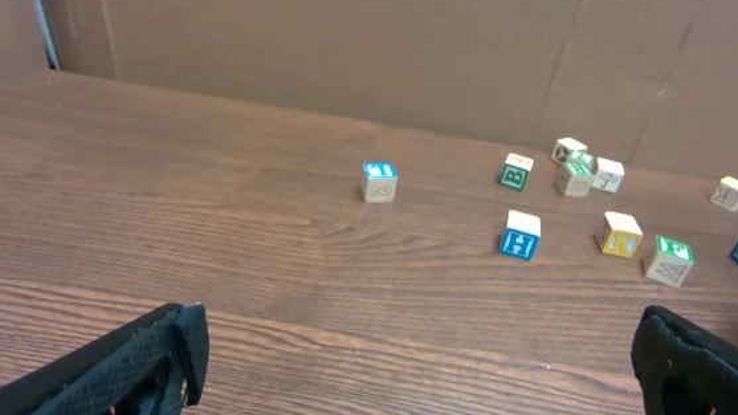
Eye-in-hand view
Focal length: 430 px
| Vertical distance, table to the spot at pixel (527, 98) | 3 in |
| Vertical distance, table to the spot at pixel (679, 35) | 7 in |
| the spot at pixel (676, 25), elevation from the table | 8 in |
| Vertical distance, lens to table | 10 in |
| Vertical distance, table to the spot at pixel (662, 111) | 3 in |
